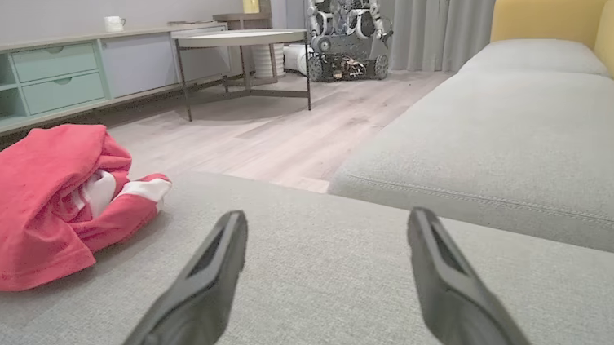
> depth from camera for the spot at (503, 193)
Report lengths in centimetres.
roughly 56.6 cm
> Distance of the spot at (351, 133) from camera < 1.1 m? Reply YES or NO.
NO
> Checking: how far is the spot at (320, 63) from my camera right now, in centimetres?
roughly 342.7 cm
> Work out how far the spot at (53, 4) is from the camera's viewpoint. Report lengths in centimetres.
roughly 227.6 cm
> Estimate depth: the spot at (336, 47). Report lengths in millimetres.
roughly 3447 mm
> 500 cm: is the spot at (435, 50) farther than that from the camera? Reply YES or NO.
NO
